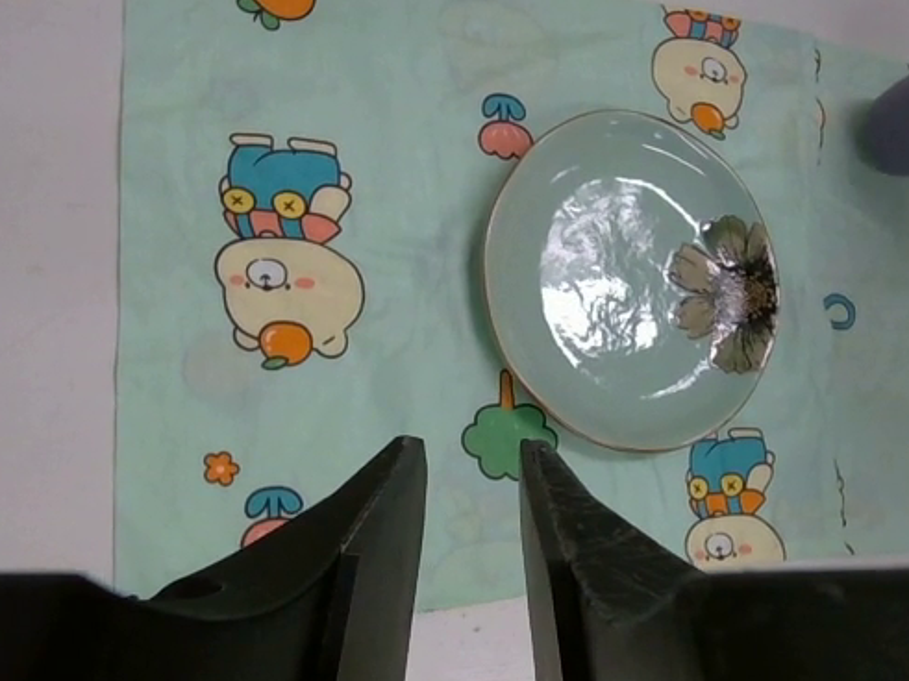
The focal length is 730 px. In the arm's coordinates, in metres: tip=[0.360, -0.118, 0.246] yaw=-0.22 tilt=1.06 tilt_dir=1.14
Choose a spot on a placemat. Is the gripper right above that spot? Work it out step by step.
Placemat: at (336, 95)
Spot straight below the gripper: (319, 462)
Error right in the image ≈ 0.002 m
Error up in the image ≈ 0.192 m
Image right, in the arm's axes = (cos(yaw), sin(yaw)) = (cos(-0.22), sin(-0.22)) = (0.976, -0.218)
Image up, in the arm's axes = (-sin(yaw), cos(yaw)) = (0.218, 0.976)
Move = error right · image right + error up · image up = 0.002 · (0.976, -0.218) + 0.192 · (0.218, 0.976) = (0.044, 0.187) m
New position = tip + move = (0.360, -0.118) + (0.044, 0.187) = (0.404, 0.069) m
Distance to move = √(0.044² + 0.187²) = 0.192 m
Lined up (within 0.02 m)? 0.192 ≥ 0.02, so no
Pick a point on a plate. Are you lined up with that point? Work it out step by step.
Plate: at (632, 278)
Spot straight below the gripper: (319, 462)
Error right in the image ≈ 0.181 m
Error up in the image ≈ 0.109 m
Image right, in the arm's axes = (cos(yaw), sin(yaw)) = (cos(-0.22), sin(-0.22)) = (0.976, -0.218)
Image up, in the arm's axes = (-sin(yaw), cos(yaw)) = (0.218, 0.976)
Move = error right · image right + error up · image up = 0.181 · (0.976, -0.218) + 0.109 · (0.218, 0.976) = (0.200, 0.067) m
New position = tip + move = (0.360, -0.118) + (0.200, 0.067) = (0.560, -0.051) m
Distance to move = √(0.200² + 0.067²) = 0.211 m
Lined up (within 0.02 m)? 0.211 ≥ 0.02, so no
